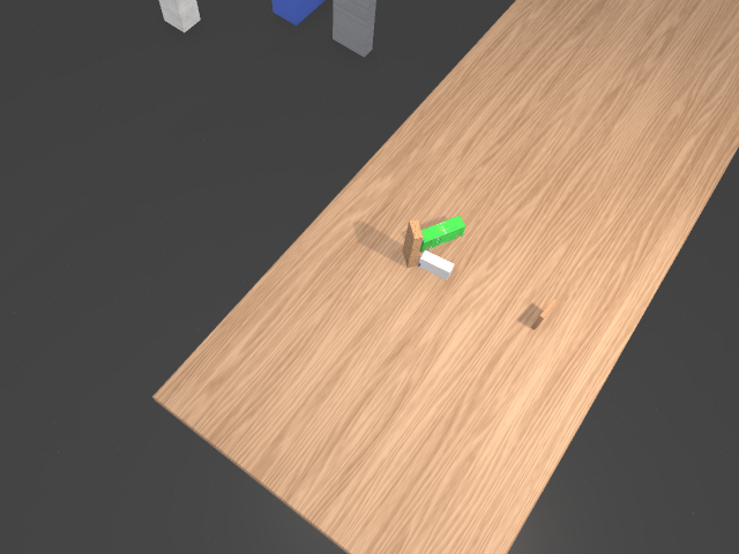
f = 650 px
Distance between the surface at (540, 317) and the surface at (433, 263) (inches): 8
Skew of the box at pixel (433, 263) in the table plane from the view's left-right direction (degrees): 27
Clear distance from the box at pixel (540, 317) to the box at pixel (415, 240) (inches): 9
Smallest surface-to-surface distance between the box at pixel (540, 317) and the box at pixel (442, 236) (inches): 8
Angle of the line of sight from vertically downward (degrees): 27
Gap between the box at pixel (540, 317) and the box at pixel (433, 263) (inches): 6
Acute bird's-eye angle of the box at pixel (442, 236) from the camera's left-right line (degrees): 26
